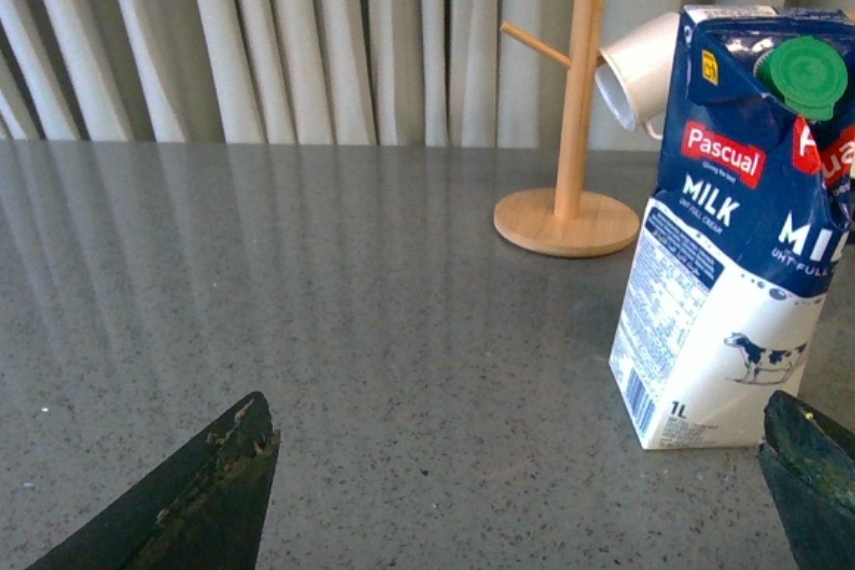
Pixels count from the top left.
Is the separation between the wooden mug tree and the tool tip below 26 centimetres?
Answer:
no
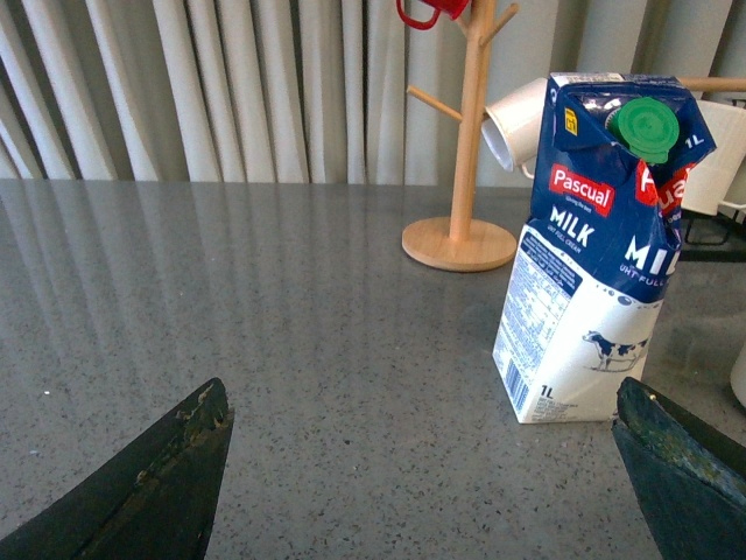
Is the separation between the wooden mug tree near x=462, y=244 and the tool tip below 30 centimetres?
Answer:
no
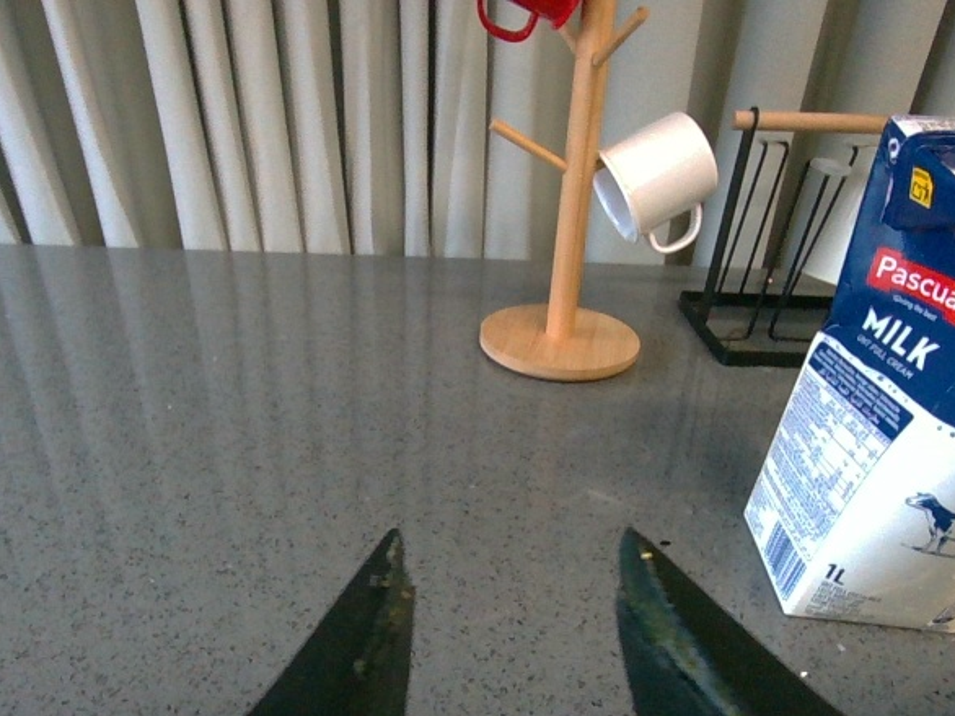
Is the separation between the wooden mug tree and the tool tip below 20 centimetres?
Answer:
no
